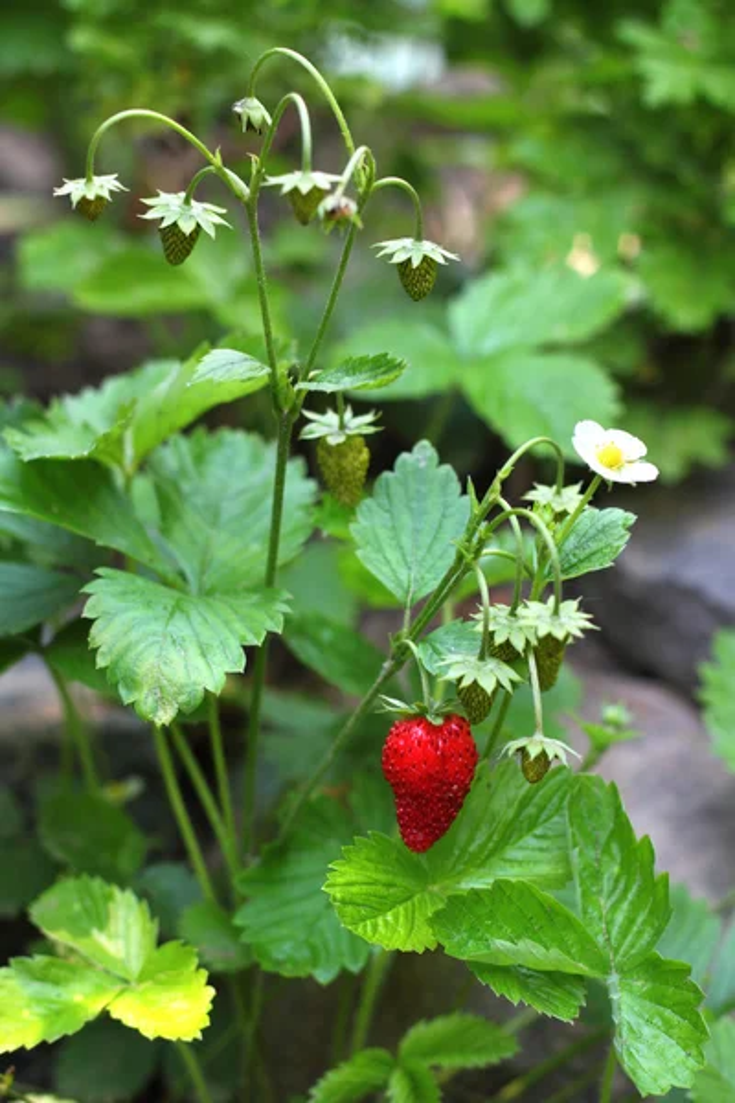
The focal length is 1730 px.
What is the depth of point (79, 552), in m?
0.30
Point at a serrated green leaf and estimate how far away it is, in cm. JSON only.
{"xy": [454, 861], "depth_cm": 26.4}
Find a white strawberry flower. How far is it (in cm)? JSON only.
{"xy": [612, 453], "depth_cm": 24.2}
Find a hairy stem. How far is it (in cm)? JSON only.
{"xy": [182, 813], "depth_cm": 31.0}
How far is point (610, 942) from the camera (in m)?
0.26
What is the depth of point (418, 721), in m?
0.25
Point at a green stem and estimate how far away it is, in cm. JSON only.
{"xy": [265, 642], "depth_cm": 29.3}
